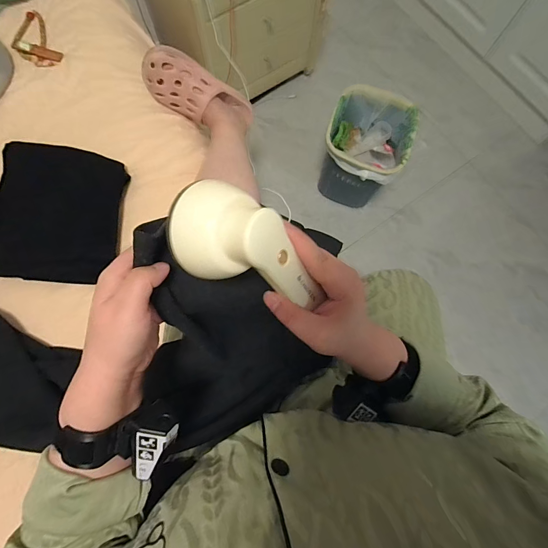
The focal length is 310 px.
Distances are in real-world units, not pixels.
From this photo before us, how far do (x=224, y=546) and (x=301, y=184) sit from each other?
3.725 ft

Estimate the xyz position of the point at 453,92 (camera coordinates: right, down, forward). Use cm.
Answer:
(77.6, -78.7, 136.1)

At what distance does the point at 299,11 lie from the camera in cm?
102.1

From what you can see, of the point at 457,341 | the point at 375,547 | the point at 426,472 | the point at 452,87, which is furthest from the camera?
the point at 452,87

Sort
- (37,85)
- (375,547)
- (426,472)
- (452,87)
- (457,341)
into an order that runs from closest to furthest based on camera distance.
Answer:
(375,547), (426,472), (37,85), (457,341), (452,87)

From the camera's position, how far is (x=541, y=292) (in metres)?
1.18

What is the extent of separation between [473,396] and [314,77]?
1365mm

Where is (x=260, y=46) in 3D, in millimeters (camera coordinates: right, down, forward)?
(-44, -749, 1036)

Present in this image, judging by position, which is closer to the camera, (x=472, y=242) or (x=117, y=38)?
(x=117, y=38)

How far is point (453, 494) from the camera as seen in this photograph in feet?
0.74

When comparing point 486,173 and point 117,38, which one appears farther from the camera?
point 486,173

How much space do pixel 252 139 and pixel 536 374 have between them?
1316 millimetres

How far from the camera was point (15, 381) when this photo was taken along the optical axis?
55.5 centimetres

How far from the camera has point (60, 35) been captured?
0.76 m

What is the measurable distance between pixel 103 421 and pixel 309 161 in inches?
43.87

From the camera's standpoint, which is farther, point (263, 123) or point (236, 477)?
point (263, 123)

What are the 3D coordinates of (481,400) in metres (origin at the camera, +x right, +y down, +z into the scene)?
(0.226, 0.138, 0.342)

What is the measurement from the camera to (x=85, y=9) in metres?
0.79

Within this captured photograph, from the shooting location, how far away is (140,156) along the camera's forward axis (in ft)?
2.25

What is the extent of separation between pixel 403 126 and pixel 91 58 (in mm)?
866

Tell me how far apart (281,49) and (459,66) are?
774 mm

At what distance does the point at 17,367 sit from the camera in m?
0.56

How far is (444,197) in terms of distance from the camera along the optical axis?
4.010 feet
